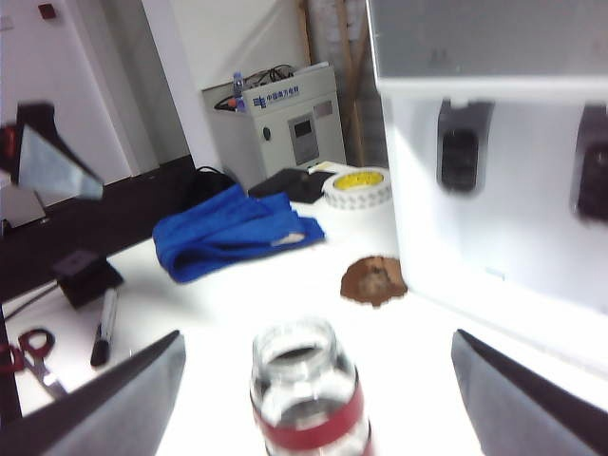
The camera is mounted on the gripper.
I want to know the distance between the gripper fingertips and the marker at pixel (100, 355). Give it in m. Around 0.407 meters to the marker at pixel (100, 355).
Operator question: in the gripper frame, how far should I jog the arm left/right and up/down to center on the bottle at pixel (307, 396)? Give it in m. The in-plane displacement from the gripper axis to the bottle at pixel (307, 396) amounts to 0.006 meters to the right and 0.105 meters down.
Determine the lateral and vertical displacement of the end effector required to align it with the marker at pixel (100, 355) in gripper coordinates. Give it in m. The gripper should go 0.206 meters to the left and 0.257 meters down.
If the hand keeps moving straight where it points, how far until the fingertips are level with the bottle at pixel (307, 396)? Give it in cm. Close to 7.9 centimeters.
